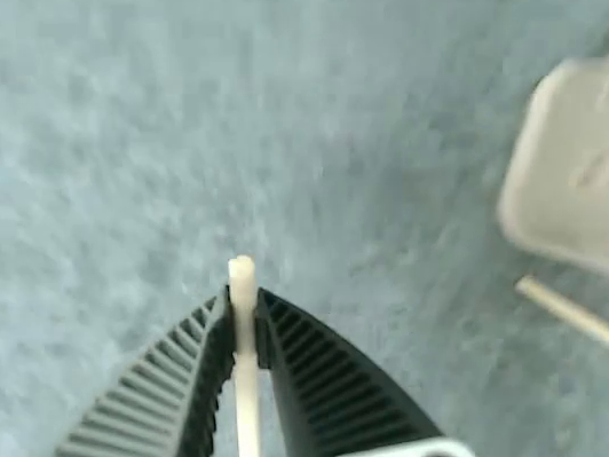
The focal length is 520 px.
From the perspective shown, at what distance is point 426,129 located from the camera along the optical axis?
20.4 centimetres

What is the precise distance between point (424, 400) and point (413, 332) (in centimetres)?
2.8

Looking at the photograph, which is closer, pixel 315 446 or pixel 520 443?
pixel 315 446

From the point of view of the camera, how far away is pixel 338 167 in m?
0.20

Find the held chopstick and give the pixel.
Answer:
(248, 425)

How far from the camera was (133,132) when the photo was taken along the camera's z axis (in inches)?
7.81

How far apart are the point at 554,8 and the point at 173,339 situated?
0.18 meters

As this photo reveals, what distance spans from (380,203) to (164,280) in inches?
3.58

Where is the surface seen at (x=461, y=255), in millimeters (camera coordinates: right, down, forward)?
(62, 11, 206)

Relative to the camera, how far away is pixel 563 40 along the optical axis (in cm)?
20.2

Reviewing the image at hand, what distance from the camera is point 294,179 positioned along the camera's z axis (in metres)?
0.20

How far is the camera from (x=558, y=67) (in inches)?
8.01

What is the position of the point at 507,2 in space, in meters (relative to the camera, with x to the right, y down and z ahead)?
(0.076, -0.084, 0.198)

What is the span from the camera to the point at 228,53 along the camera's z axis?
197 millimetres

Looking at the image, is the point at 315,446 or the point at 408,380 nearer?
the point at 315,446

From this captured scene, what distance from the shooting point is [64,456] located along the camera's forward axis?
80mm

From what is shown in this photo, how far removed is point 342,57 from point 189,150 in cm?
6.9
